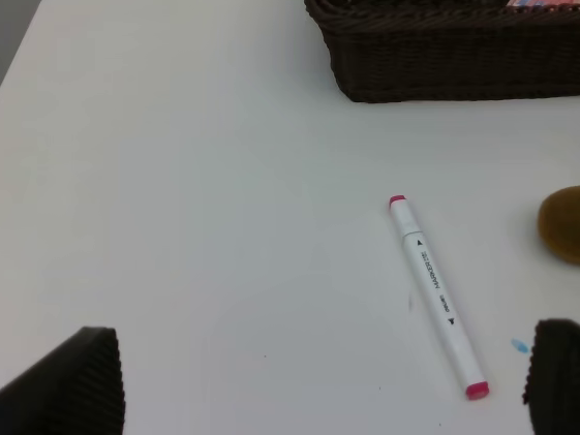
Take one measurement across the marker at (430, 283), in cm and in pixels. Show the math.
Real size: about 15.2 cm
Opposite edges: (394, 198), (480, 398)
Apparent size = sqrt((480 - 394)^2 + (398 - 198)^2) = 218 px
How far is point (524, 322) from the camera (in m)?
0.407
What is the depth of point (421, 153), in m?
0.512
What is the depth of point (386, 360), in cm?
38.9
